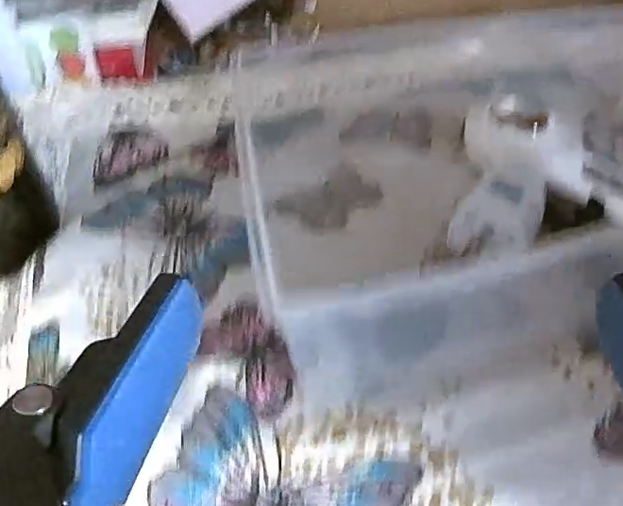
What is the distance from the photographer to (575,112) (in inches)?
12.88

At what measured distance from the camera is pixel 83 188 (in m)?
0.312

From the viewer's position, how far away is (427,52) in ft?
1.169

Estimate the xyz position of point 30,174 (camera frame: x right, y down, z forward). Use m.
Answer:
(-0.146, -0.033, 0.274)

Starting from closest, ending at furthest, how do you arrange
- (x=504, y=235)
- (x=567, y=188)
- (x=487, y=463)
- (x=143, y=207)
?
(x=487, y=463) → (x=504, y=235) → (x=567, y=188) → (x=143, y=207)

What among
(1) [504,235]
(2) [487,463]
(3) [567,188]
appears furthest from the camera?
(3) [567,188]

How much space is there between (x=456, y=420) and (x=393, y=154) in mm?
160

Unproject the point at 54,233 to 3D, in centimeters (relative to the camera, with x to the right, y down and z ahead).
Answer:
(-14.0, -0.5, 29.5)

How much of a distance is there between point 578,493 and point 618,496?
1.6cm

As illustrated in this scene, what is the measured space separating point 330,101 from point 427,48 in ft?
0.246

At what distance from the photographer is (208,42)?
32.2 centimetres

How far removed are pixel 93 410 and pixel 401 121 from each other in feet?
0.937

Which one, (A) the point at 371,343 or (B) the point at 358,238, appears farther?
(B) the point at 358,238

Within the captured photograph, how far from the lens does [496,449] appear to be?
0.198 meters

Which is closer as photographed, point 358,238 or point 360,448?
point 360,448

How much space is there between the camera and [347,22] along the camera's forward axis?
409mm

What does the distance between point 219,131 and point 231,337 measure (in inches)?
5.29

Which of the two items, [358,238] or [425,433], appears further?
[358,238]

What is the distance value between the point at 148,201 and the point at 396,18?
246mm

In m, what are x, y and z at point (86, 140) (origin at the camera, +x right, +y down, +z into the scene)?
(-0.130, -0.058, 0.311)

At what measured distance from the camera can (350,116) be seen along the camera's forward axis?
0.340 meters

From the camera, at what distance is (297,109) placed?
0.342m

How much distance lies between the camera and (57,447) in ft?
0.243
